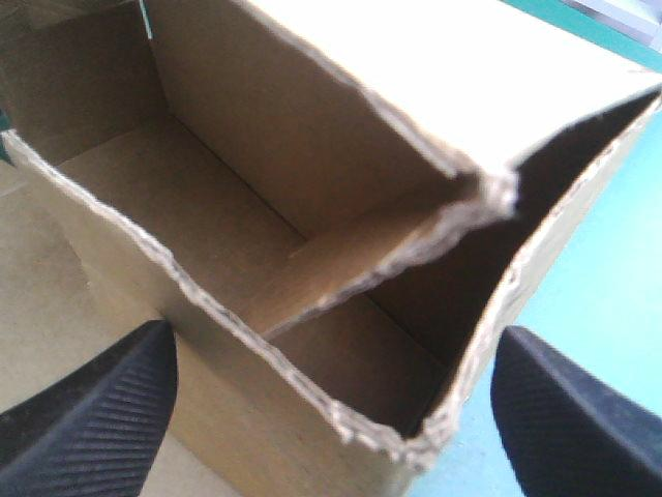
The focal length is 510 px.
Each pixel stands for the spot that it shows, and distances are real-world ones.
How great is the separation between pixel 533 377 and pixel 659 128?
373 millimetres

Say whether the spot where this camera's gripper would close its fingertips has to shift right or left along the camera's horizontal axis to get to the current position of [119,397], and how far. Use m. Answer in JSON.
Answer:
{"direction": "left", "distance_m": 0.039}

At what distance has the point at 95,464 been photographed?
3.33 inches

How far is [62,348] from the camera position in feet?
0.841

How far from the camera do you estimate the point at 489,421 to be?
0.251 meters

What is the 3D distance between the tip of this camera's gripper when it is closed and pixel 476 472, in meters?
0.156

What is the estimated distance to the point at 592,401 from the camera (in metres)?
0.086

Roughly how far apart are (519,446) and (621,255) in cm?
25.4

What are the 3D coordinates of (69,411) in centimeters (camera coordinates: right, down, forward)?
(-4.0, 2.9, 7.9)

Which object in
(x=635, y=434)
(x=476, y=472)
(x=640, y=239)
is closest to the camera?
(x=635, y=434)

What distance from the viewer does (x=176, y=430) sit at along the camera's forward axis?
0.222m

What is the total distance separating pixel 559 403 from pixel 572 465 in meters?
0.010

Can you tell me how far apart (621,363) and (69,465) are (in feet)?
0.919

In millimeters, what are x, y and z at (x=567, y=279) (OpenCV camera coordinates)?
(140, 32, 304)

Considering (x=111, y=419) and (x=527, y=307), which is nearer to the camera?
(x=111, y=419)

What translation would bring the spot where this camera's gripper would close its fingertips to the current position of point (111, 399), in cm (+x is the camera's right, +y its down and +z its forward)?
(-3.9, -0.2, -3.3)

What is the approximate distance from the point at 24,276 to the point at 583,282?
315 millimetres

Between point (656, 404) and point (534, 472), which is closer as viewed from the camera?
point (534, 472)

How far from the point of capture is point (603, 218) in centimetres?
33.3

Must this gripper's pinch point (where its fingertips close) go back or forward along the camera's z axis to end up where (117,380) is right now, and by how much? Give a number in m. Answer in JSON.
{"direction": "back", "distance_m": 0.030}

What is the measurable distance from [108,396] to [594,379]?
0.285ft

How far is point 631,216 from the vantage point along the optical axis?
0.336 m

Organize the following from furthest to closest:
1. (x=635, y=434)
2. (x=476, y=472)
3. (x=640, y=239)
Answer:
(x=640, y=239) → (x=476, y=472) → (x=635, y=434)

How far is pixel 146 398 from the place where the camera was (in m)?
0.104

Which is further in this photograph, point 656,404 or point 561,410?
point 656,404

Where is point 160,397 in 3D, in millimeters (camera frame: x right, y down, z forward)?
(-37, 37, 111)

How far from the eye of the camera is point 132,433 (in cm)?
9.9
